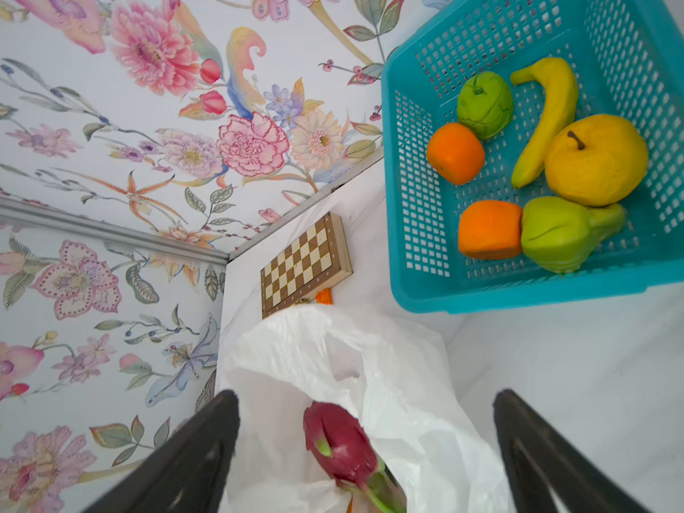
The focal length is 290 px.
To be horizontally centred in the photo, the yellow apple near (596, 159) would need to move left.
To be in the horizontal centre of the wrist-camera image, the banana near (544, 120) would need to be nudged to the left.
